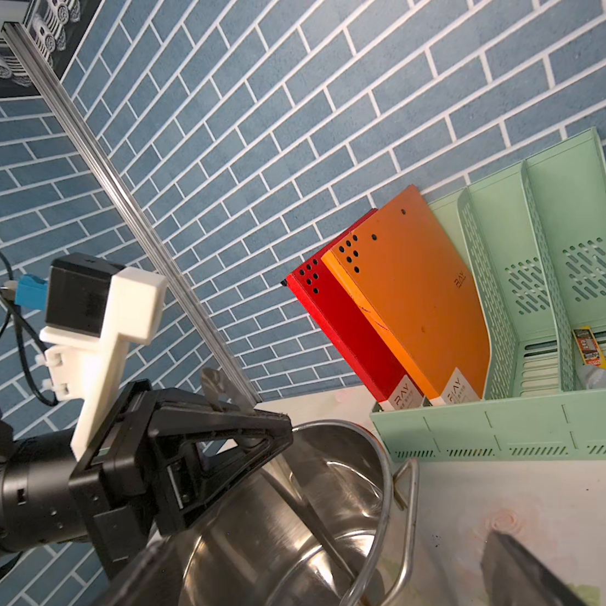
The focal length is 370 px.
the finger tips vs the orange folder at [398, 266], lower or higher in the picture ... lower
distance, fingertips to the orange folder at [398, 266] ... 0.418 m
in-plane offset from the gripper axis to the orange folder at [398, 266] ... right 0.096 m / down 0.044 m
